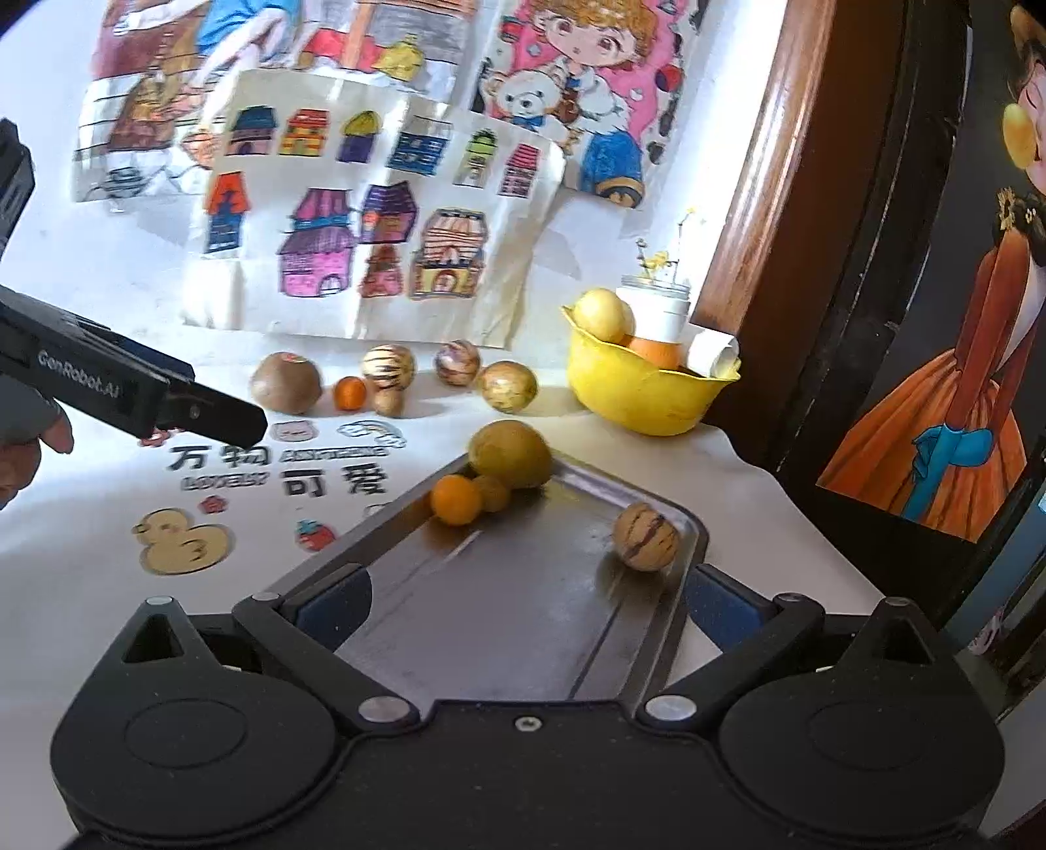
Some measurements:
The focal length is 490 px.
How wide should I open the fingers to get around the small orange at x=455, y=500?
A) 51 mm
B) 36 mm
B
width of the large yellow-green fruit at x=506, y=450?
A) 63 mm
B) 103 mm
A
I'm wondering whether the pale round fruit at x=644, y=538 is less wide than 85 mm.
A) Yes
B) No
A
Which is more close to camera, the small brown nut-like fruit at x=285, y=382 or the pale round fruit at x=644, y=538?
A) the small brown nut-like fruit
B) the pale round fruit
B
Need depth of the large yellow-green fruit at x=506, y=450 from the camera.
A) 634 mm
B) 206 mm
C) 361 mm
C
